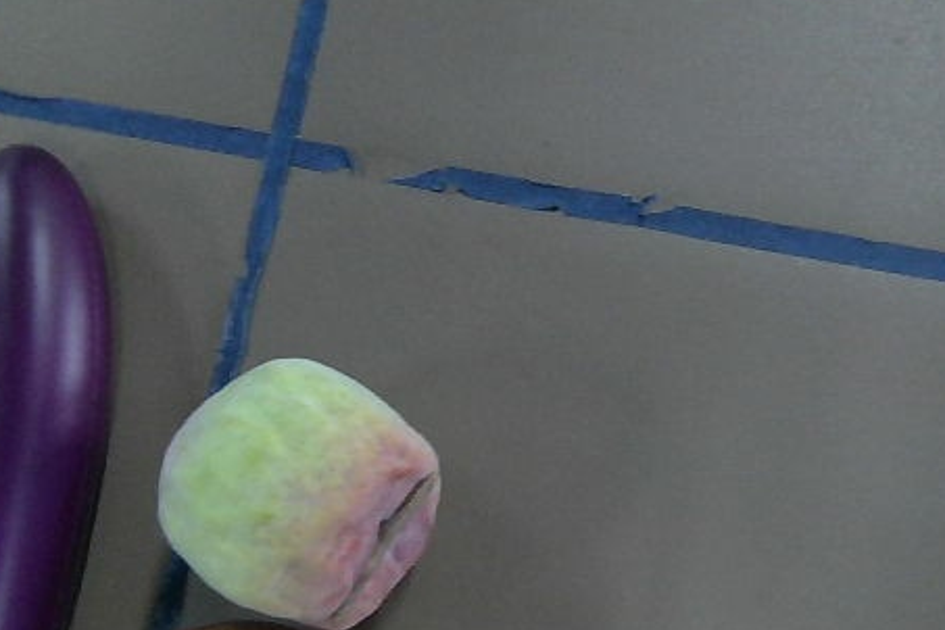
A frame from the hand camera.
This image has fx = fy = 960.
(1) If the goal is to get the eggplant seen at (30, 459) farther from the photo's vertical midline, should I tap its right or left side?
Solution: right
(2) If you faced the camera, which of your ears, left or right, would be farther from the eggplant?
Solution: left
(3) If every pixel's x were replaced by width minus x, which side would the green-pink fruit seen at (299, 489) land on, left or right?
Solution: right
